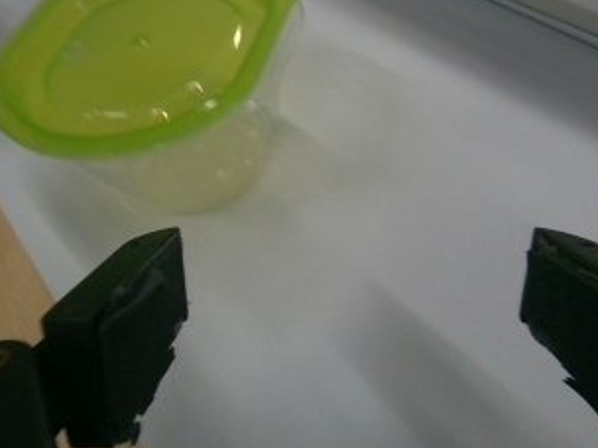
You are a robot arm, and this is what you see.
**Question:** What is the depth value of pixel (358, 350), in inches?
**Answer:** 5.8 in.

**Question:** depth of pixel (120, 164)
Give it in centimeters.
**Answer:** 20.8 cm.

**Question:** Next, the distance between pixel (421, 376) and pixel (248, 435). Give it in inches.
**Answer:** 2.4 in.

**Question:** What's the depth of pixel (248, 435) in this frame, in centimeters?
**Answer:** 14.1 cm.

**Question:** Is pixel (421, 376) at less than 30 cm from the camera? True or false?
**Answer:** True.

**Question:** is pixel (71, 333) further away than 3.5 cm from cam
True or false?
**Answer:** True.

